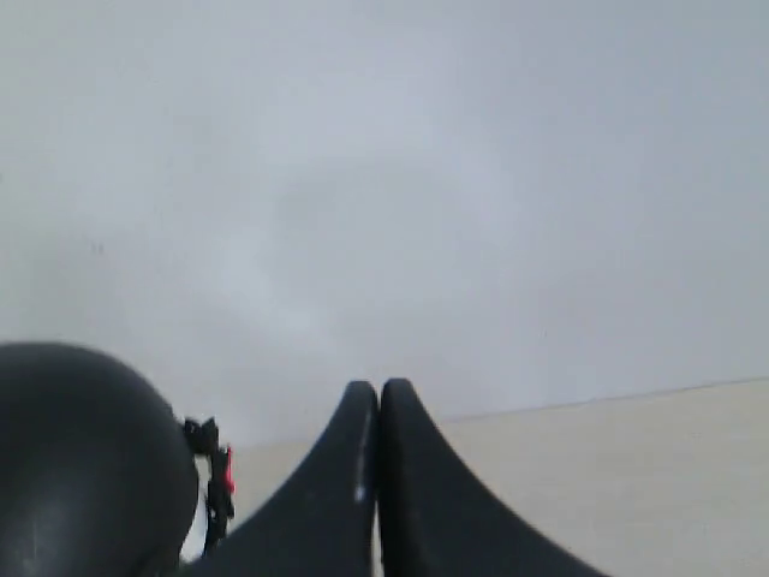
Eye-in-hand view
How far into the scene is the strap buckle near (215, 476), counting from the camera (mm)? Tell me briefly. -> 394 mm from the camera.
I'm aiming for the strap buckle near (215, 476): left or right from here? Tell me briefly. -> The strap buckle near (215, 476)? left.
